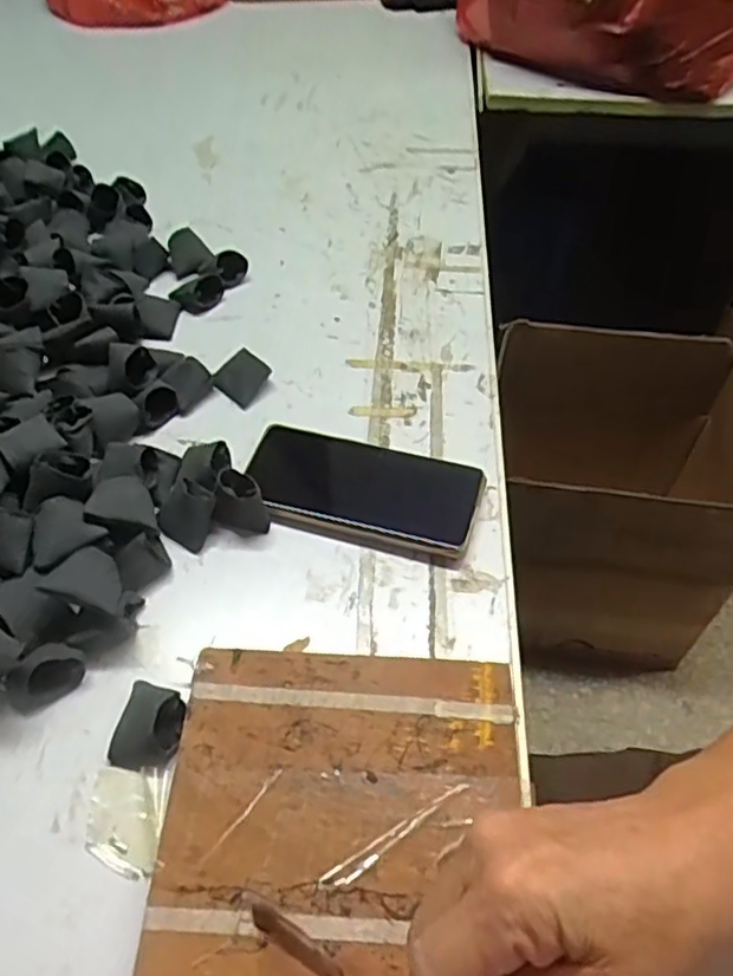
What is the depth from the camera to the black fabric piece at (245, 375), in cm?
54.9
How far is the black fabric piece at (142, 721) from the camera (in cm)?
37.8
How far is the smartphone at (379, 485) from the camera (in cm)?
49.0
